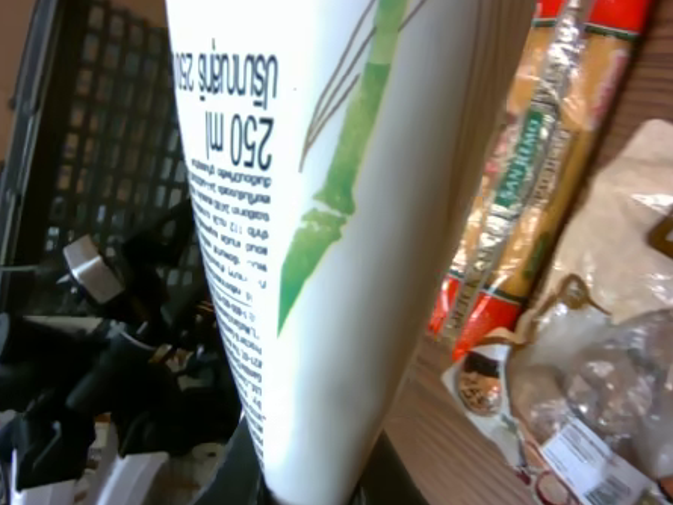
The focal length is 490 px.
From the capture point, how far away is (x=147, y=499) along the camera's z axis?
52.9 centimetres

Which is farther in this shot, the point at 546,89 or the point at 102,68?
the point at 102,68

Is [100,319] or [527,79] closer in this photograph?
[527,79]

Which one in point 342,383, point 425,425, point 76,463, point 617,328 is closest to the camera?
point 342,383

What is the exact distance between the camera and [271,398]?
6.6cm

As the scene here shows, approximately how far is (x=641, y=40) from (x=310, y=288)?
0.359 m

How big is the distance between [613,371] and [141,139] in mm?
530

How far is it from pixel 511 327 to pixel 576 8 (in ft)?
0.692

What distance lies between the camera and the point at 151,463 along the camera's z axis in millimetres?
510

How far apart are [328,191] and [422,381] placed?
1.255 feet

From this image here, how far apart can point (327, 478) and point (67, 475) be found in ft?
1.650

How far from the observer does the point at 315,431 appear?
0.211 ft

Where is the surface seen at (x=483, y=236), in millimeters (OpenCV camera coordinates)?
(103, -11, 353)

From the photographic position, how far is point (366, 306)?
6.1 cm

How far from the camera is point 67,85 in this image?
50.7 cm

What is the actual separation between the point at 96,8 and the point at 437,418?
0.533 metres

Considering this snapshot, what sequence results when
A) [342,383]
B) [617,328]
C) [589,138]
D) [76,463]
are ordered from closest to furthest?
[342,383] < [617,328] < [589,138] < [76,463]

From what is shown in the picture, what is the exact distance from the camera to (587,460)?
0.288 m

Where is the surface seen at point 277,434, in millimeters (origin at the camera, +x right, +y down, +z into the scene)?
(-8, 25, 66)

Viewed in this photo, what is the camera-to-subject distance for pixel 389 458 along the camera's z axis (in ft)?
0.230

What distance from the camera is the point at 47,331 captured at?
39.8 centimetres

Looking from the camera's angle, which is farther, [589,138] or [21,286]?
[21,286]

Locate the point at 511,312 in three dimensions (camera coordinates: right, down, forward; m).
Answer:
(0.119, 0.041, 0.341)
